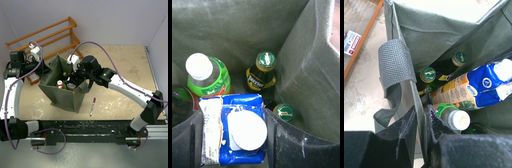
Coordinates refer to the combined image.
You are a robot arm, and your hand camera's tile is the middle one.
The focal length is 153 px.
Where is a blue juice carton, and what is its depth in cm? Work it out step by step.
Position in the image: (234, 131)
Endpoints: (232, 95), (234, 164)
Apparent size = sqrt((234 - 232)**2 + (164 - 95)**2) = 69 px
Real size ~ 5.8 cm
Distance = focal length * real size / apparent size = 153 * 5.8 / 69 = 12.9 cm
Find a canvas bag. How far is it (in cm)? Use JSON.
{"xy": [206, 23], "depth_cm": 20.1}
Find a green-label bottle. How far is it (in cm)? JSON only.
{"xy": [206, 75], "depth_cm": 18.9}
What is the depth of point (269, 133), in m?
0.113
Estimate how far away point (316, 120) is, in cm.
18.8
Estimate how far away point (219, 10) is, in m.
0.183
